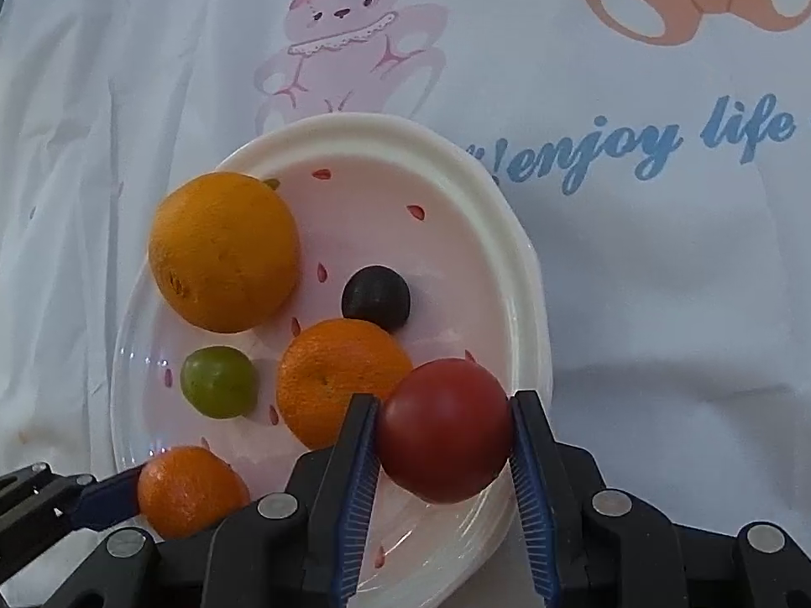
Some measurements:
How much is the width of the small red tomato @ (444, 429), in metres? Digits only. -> 0.028
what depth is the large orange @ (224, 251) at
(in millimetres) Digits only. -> 167
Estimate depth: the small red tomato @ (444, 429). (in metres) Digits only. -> 0.100
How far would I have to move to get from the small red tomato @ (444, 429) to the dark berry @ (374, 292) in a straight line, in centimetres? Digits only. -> 8.0
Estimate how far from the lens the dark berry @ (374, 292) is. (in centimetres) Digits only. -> 17.2
